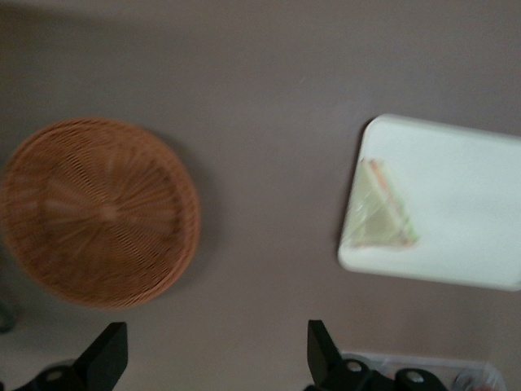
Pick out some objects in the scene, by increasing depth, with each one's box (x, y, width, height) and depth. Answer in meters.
brown wicker basket: [1, 118, 199, 190], 0.505 m
wrapped sandwich: [343, 159, 75, 88], 0.550 m
white tray: [339, 115, 182, 175], 0.552 m
clear plastic container: [343, 353, 163, 38], 0.615 m

